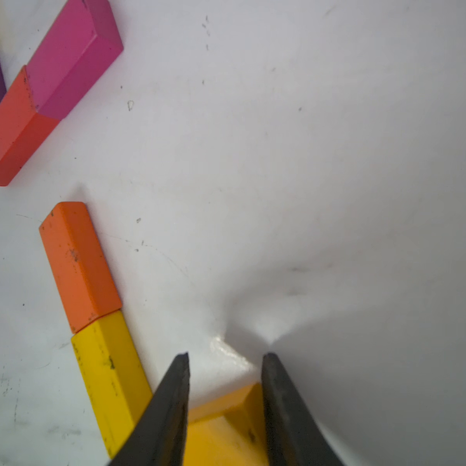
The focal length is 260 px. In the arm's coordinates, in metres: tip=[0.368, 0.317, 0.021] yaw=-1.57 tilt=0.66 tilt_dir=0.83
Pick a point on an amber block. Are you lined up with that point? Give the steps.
Amber block: at (227, 419)
Where the gripper would land if lowered vertically: (237, 359)
Offset right in the picture ≈ 0.005 m (measured parallel to the ground, though from here the point appears left of the landing spot)
Offset up in the picture ≈ -0.011 m
Picture right, in the arm's axes = (cos(yaw), sin(yaw)) = (cos(-1.57), sin(-1.57)) = (0.001, -1.000)
Picture up, in the arm's axes = (-sin(yaw), cos(yaw)) = (1.000, 0.001)
Move = offset right · picture right + offset up · picture up = 0.005 · (0.001, -1.000) + (-0.011) · (1.000, 0.001) = (-0.011, -0.005) m
New position = tip + move = (0.368, 0.317) + (-0.011, -0.005) = (0.357, 0.312) m
Length of the move = √((-0.011)² + (-0.005)²) = 0.012 m
Lined up (within 0.02 m)? 0.012 < 0.02, so yes
